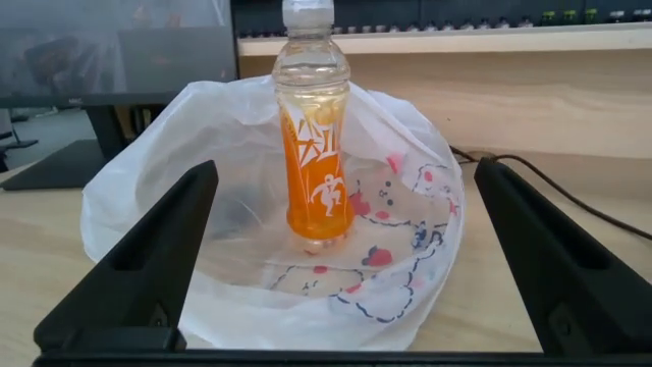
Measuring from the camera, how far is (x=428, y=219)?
1.157 ft

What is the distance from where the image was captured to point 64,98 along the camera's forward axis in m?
0.508

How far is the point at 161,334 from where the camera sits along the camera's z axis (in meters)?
0.062

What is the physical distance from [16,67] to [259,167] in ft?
1.362

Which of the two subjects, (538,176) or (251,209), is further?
(538,176)

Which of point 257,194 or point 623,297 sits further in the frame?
point 257,194

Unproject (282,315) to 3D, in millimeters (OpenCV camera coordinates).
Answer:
(-31, 99, 250)

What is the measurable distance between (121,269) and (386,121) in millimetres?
330

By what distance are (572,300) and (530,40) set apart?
1.301 feet

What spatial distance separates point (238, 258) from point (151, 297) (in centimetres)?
25.8

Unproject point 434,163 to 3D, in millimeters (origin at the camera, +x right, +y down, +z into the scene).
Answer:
(114, -20, 348)

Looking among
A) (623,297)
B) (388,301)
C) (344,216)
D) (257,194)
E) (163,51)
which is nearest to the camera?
(623,297)

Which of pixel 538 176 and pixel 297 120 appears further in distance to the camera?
pixel 538 176

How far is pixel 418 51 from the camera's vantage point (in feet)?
1.380

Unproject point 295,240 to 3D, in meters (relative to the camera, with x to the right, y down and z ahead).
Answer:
(-0.030, 0.060, 0.354)

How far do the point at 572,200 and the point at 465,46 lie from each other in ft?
0.727

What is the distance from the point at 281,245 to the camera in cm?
34.8

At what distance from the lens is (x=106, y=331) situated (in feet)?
0.202

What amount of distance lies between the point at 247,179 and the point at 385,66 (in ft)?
0.963

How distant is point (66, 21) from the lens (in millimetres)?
478

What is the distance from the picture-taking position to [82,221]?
0.214 meters

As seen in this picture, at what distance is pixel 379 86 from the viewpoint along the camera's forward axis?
549 millimetres

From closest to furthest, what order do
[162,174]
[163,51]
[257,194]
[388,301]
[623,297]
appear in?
[623,297] < [388,301] < [162,174] < [257,194] < [163,51]
